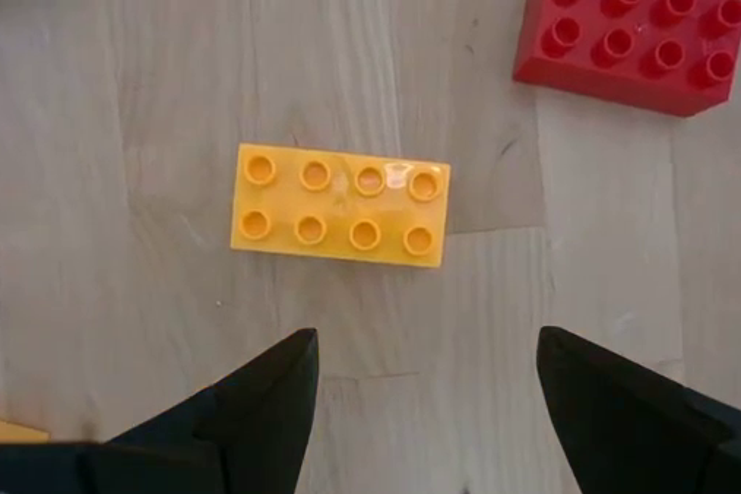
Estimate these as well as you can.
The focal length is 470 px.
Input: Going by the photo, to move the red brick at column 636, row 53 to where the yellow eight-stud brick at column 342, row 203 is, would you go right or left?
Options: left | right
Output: left
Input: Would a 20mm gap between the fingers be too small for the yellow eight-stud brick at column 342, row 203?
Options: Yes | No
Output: Yes
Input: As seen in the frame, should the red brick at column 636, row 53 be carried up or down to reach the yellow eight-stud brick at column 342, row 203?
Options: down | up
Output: down
